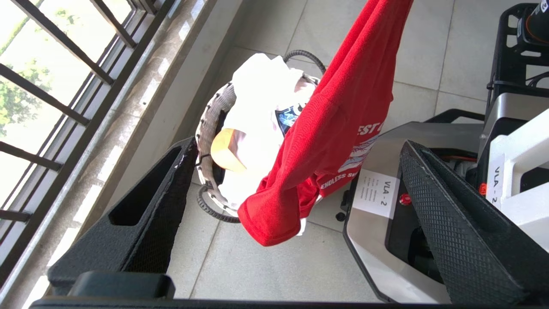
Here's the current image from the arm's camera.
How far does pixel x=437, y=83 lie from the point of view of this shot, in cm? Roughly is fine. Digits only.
103
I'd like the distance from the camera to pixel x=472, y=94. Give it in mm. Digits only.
999
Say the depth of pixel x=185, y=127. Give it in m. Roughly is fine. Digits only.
1.06
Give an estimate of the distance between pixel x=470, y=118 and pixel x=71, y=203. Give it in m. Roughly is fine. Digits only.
1.09
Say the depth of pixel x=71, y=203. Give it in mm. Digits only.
722
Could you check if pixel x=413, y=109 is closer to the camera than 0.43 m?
No.
